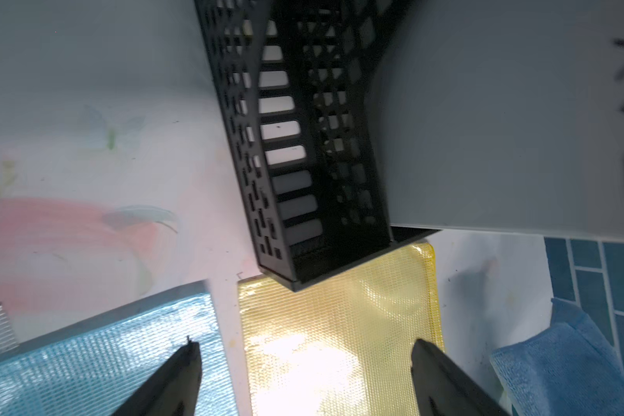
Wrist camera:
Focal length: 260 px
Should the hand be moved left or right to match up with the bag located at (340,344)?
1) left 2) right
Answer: 2)
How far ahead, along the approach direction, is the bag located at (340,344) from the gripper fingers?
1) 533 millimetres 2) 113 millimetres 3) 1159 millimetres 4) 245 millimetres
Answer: 2)
